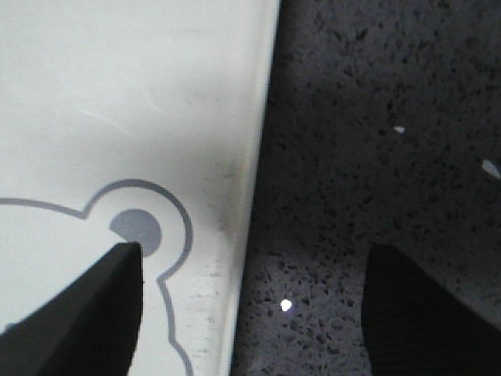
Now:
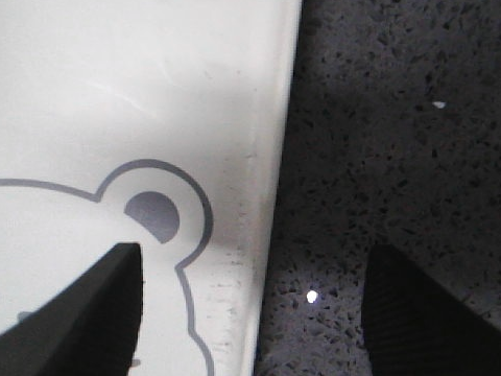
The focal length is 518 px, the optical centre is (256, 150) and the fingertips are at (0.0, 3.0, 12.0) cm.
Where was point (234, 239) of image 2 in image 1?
[212, 252]
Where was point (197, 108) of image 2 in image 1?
[179, 131]
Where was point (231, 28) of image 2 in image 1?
[212, 60]
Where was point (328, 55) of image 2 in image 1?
[299, 85]
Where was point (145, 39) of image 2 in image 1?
[133, 70]
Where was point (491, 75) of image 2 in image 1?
[445, 103]
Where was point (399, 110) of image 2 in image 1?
[363, 134]
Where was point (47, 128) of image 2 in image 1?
[38, 151]
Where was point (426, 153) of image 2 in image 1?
[388, 172]
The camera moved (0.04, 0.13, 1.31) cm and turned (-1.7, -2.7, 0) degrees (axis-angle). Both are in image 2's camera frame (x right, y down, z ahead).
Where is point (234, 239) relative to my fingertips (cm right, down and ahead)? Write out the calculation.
In image 1: (212, 252)
Lens distortion: small
Without the rotation = (212, 252) rotated by (1.7, 2.7, 0) degrees = (237, 236)
Disparity in x = 237 - 234 = 3 px, too small to triangulate
Depth by eye: about 14.3 cm
Right of the camera = (x - centre x) * depth / focal length = (234 - 256) * 14.3 / 518 = -0.6 cm
Down from the camera = (y - centre y) * depth / focal length = (239 - 150) * 14.3 / 518 = 2.5 cm
Offset = (right, down, depth) - fingertips = (-0.6, 2.5, 14.3) - (0.0, 3.0, 12.0) = (-0.6, -0.5, 2.3) cm
Would the fingertips close on that exact spot? no
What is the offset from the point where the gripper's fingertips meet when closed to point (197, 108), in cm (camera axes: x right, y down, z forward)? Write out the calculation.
In image 1: (179, 131)
Lens distortion: small
Without the rotation = (179, 131) rotated by (1.7, 2.7, 0) degrees = (204, 116)
Disparity in y = 116 - 108 = 8 px, too small to triangulate
Depth by eye: about 13.3 cm
Right of the camera = (x - centre x) * depth / focal length = (197 - 256) * 13.3 / 518 = -1.5 cm
Down from the camera = (y - centre y) * depth / focal length = (108 - 150) * 13.3 / 518 = -1.1 cm
Offset = (right, down, depth) - fingertips = (-1.5, -1.1, 13.3) - (0.0, 3.0, 12.0) = (-1.5, -4.1, 1.3) cm
Would the fingertips close on that exact spot? no
